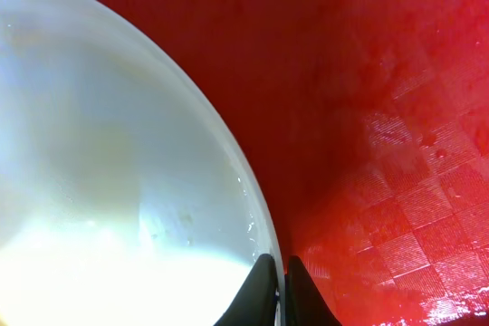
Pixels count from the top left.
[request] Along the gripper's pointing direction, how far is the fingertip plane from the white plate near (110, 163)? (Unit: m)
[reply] 0.022 meters
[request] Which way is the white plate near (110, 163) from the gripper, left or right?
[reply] left
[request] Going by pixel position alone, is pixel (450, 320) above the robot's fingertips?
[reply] no
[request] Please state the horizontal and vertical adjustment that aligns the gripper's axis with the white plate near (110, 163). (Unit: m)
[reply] 0.060 meters to the left; 0.027 meters up
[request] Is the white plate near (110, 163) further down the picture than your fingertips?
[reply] no
